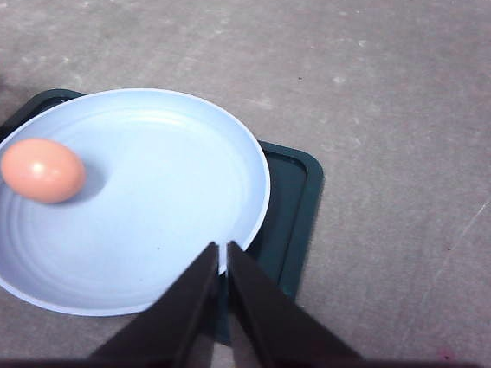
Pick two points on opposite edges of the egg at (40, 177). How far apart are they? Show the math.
Physical size ~ 4.2 cm
Edges: (35, 200), (50, 140)
Size in pixels = sqrt((50 - 35)**2 + (200 - 140)**2) = 62 px
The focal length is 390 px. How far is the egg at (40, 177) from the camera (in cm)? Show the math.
Depth = focal length * physical size / size in pixels = 390 * 4.2 / 62 = 26.4 cm
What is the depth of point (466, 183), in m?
0.32
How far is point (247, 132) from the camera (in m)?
0.30
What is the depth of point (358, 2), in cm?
52.9
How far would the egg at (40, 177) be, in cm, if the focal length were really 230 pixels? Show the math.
Depth = focal length * physical size / size in pixels = 230 * 4.2 / 62 = 15.6 cm
